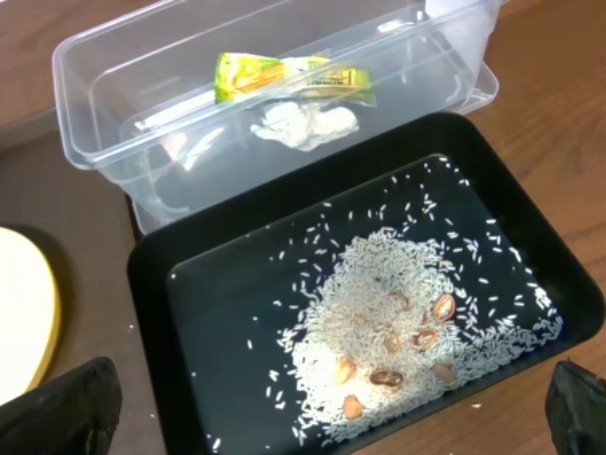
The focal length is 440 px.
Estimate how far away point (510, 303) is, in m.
0.291
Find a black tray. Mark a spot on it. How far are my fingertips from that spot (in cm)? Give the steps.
Where the fingertips would meet: at (326, 398), depth ≈ 9.5 cm
Black tray: at (208, 280), depth ≈ 32.7 cm
Ahead = object depth − fingertip depth = 32.7 − 9.5 = 23.2 cm
Right of the fingertips ≈ -9.0 cm
Down from the fingertips ≈ -0.4 cm
Total distance = √(ahead² + right² + down²) = √(23.2² + (-9.0)² + (-0.4)²) = 24.9 cm
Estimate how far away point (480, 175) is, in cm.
32.1
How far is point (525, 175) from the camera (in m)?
0.330
